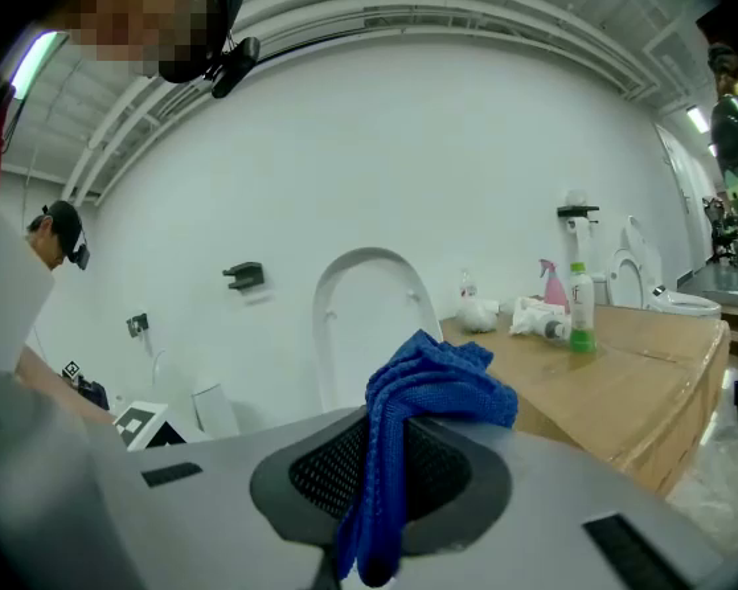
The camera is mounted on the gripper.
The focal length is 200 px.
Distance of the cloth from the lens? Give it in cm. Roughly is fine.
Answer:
9 centimeters
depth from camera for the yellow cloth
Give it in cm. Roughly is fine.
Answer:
This photo doesn't show any yellow cloth.
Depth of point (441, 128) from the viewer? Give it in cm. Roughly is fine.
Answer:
87 centimeters
